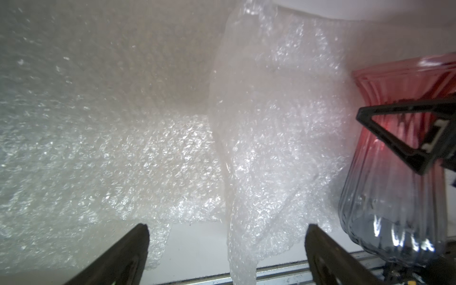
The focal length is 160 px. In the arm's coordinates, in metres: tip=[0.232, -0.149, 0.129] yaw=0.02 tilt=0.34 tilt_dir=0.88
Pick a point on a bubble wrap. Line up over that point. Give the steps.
Bubble wrap: at (285, 99)
Where the gripper would land: (207, 164)
Gap right in the image ≈ 0.103 m
Gap up in the image ≈ 0.076 m
Image right, in the arm's axes = (cos(yaw), sin(yaw)) = (cos(0.02), sin(0.02)) = (1.000, 0.020)
Image up, in the arm's axes = (-sin(yaw), cos(yaw)) = (-0.020, 1.000)
Move = gap right × image right + gap up × image up = 0.103 × (1.000, 0.020) + 0.076 × (-0.020, 1.000) = (0.101, 0.078) m
Goal = tip + move = (0.232, -0.149) + (0.101, 0.078) = (0.333, -0.071) m
Distance to move = √(0.101² + 0.078²) = 0.128 m
Lined up before moving (within 0.02 m)? 0.128 ≥ 0.02, so no
